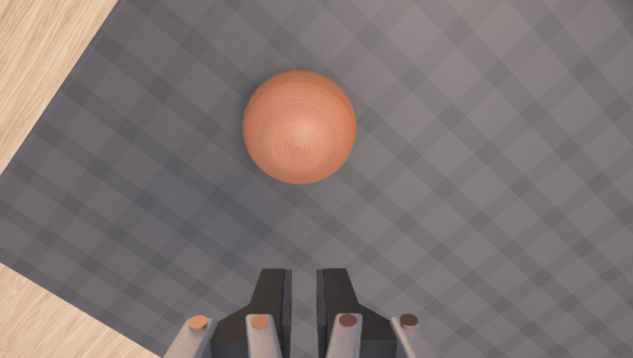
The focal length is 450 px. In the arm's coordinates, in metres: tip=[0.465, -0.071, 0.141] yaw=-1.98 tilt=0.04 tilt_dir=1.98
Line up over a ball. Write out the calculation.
Ball: pixel (299, 127)
Going straight down, the gripper lands at: (310, 150)
Error right in the image ≈ -0.006 m
Error up in the image ≈ 0.013 m
Image right, in the arm's axes = (cos(yaw), sin(yaw)) = (cos(-1.98), sin(-1.98)) = (-0.398, -0.917)
Image up, in the arm's axes = (-sin(yaw), cos(yaw)) = (0.917, -0.398)
Move = error right × image right + error up × image up = -0.006 × (-0.398, -0.917) + 0.013 × (0.917, -0.398) = (0.014, 0.000) m
Goal = tip + move = (0.465, -0.071) + (0.014, 0.000) = (0.479, -0.071) m
Length of the move = √(0.014² + 0.000²) = 0.014 m
Lined up before moving (within 0.02 m)? 0.014 < 0.02, so yes
